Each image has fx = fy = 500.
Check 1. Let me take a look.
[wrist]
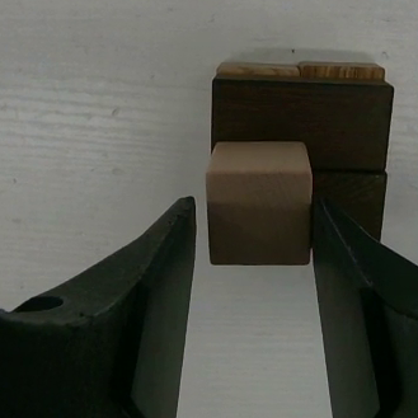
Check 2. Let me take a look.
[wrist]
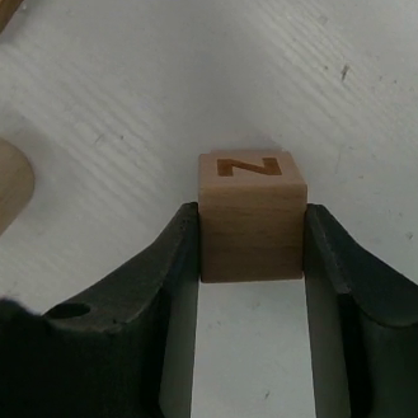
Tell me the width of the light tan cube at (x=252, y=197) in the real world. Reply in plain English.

It's about 2.8 cm across.

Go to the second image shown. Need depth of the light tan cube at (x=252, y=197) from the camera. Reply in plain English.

Depth: 13.3 cm.

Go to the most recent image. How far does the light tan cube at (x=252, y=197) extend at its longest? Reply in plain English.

About 4.0 cm.

